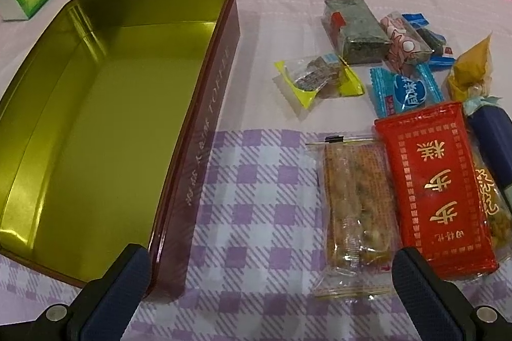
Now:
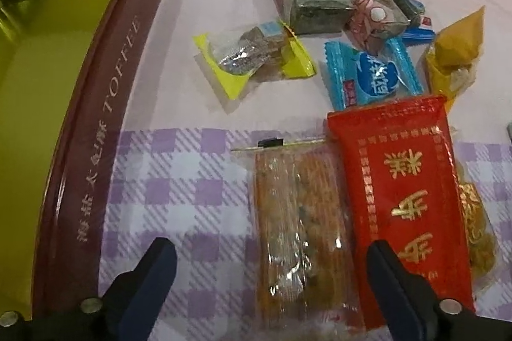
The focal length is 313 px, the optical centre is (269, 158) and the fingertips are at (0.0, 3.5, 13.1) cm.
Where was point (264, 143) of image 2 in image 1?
[330, 139]
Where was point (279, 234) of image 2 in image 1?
[342, 201]
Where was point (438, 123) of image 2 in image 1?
[456, 121]
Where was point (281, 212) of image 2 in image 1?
[344, 186]
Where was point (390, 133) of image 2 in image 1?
[421, 130]
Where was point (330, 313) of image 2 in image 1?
[382, 264]
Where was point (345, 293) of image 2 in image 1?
[393, 249]
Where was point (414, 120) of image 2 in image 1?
[438, 120]
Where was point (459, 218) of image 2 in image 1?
[477, 192]
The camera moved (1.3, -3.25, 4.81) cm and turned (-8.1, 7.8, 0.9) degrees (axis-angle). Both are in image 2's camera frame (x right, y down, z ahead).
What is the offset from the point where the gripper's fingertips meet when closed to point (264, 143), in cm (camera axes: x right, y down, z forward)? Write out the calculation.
In image 1: (330, 139)
Lens distortion: small
With the camera's turn undone = (330, 139) rotated by (8.1, -7.8, -0.9) degrees = (287, 94)
Disparity in y = 94 - 143 = -49 px
Pixels from centre = 94 - 158 = -64 px
Depth = (focal length · move down - pixels from centre · move ahead) / disparity = (313 · (-3.25) - (-64) · 4.81) / (-49) = (-1017.25 - (-307.84)) / (-49) = -709.41 / (-49) = 14.5 cm
Right of the camera = (x - centre x) · depth / focal length = (264 - 269) · 14.5 / 313 = -0.2 cm
Down from the camera = (y - centre y) · depth / focal length = (143 - 158) · 14.5 / 313 = -0.7 cm
Offset = (right, down, depth) - fingertips = (-0.2, -0.7, 14.5) - (0.0, 3.5, 13.1) = (-0.2, -4.2, 1.4) cm
Between the fingers? no
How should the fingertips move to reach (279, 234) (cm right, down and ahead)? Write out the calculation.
In image 1: (342, 201)
Lens distortion: small
With the camera's turn undone = (342, 201) rotated by (8.1, -7.8, -0.9) degrees = (298, 155)
Disparity in y = 155 - 234 = -79 px
Pixels from centre = 155 - 158 = -3 px
Depth = (focal length · move down - pixels from centre · move ahead) / disparity = (313 · (-3.25) - (-3) · 4.81) / (-79) = (-1017.25 - (-14.43)) / (-79) = -1002.82 / (-79) = 12.7 cm
Right of the camera = (x - centre x) · depth / focal length = (279 - 269) · 12.7 / 313 = 0.4 cm
Down from the camera = (y - centre y) · depth / focal length = (234 - 158) · 12.7 / 313 = 3.1 cm
Offset = (right, down, depth) - fingertips = (0.4, 3.1, 12.7) - (0.0, 3.5, 13.1) = (0.4, -0.4, -0.4) cm
Between the fingers? yes
